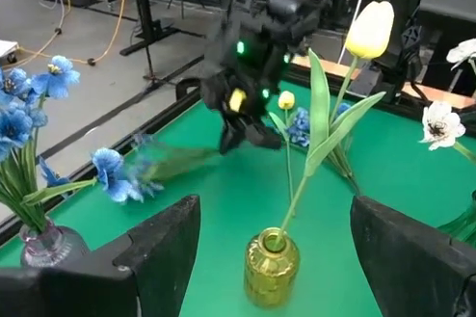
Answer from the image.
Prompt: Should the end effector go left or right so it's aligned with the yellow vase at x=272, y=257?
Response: right

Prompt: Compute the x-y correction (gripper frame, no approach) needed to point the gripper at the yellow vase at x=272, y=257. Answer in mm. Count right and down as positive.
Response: (25, 156)

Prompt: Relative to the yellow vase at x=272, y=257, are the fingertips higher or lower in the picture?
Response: higher

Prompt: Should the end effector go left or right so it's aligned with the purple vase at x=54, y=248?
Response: left

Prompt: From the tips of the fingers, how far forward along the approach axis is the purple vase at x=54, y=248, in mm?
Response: 165

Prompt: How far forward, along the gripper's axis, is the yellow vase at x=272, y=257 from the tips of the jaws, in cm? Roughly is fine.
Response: 17

